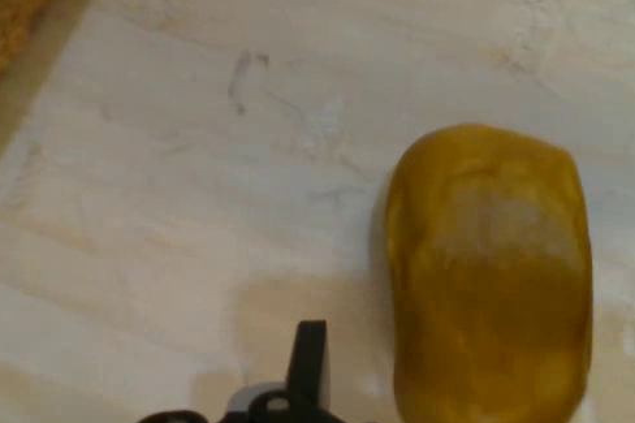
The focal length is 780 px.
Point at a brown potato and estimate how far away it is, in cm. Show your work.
Pixel: (489, 286)
Opposite edges: (393, 300), (592, 287)
Size in pixels = sqrt((592 - 393)^2 + (300 - 287)^2) = 199 px
True size ≈ 5.3 cm
Depth = focal length * true size / size in pixels = 780 * 5.3 / 199 = 20.8 cm
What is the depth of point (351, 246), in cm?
26.6
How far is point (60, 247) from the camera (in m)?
0.28
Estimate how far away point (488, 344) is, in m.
0.20
